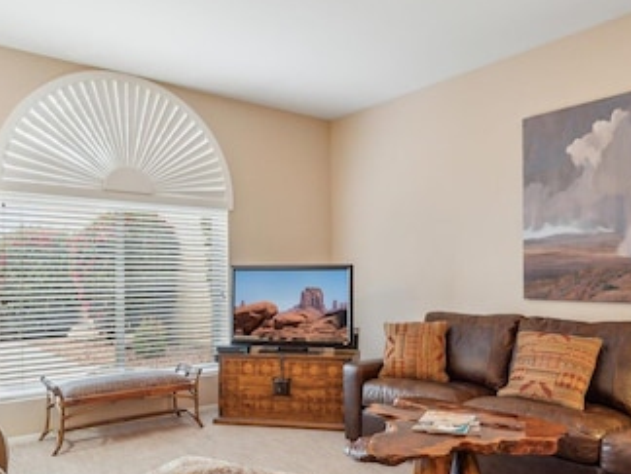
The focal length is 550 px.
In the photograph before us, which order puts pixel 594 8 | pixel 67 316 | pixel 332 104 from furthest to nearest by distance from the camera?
pixel 332 104 → pixel 67 316 → pixel 594 8

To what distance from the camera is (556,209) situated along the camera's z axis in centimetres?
387

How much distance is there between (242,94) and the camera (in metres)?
5.07

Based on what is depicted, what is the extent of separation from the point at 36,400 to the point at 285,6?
130 inches

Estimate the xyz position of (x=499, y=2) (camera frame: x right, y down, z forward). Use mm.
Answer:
(1111, -1398, 3449)

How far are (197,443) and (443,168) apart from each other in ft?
9.73

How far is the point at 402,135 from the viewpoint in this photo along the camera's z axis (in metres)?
5.11

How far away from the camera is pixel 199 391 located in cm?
477

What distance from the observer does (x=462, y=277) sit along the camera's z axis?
4.50m

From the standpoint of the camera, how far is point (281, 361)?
440 cm

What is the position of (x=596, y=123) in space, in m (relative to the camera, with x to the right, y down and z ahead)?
(1.86, -0.73, 3.70)

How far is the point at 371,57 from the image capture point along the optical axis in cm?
425

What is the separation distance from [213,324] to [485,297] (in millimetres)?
2425

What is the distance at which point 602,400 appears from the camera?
10.1 ft

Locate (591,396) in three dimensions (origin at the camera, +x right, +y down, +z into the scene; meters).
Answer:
(1.61, 0.94, 3.14)

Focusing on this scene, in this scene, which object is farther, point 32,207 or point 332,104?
point 332,104

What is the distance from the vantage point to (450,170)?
4.67 metres

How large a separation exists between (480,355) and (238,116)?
10.1 ft

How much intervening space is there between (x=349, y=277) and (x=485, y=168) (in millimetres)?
1379

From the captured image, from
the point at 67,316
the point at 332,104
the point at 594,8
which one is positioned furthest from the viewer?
the point at 332,104

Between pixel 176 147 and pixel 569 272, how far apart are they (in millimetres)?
3305

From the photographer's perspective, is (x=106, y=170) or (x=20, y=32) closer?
(x=20, y=32)

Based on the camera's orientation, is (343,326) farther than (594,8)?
Yes
